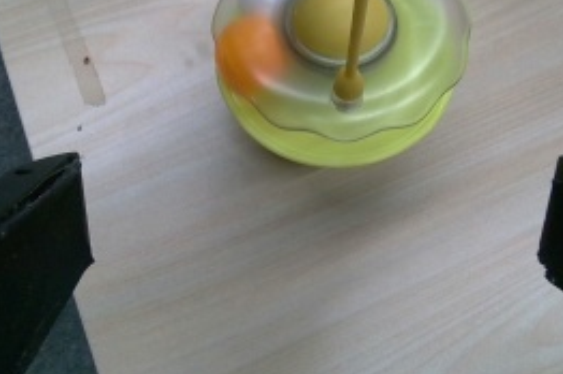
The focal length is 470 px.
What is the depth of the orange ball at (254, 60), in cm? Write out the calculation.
Real span ≈ 2.5 cm
Edge pixels: (230, 25), (270, 84)
Span in pixels = √((270 − 230)² + (84 − 25)²) = 71 px
Distance = focal length × real span / span in pixels = 470 × 2.5 / 71 = 16.5 cm
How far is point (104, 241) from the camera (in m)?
0.188
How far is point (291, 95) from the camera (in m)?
0.151
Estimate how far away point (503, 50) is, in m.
0.215
